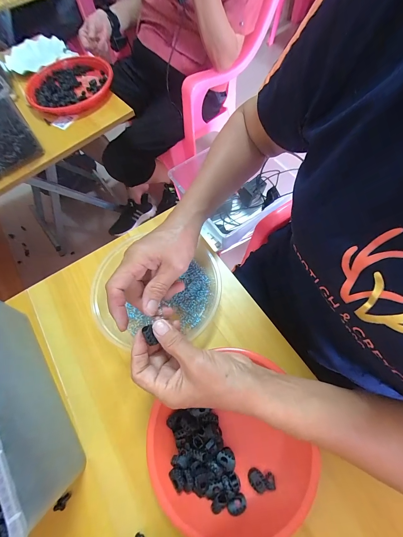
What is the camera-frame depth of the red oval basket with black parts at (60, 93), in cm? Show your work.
Opposite edges: (25, 94), (113, 78)
True span across the line of sight ≈ 25.3 cm
Span in pixels = √((113 − 25)² + (94 − 78)²) = 89 px
Focal length ≈ 230 px
Depth = focal length × true span / span in pixels = 230 × 25.3 / 89 = 65.4 cm
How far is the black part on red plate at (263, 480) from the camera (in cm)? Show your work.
Opposite edges: (248, 480), (275, 480)
True span across the line of sight ≈ 3.2 cm
Span in pixels = 275 − 248 = 27 px
Depth = focal length × true span / span in pixels = 230 × 3.2 / 27 = 27.3 cm
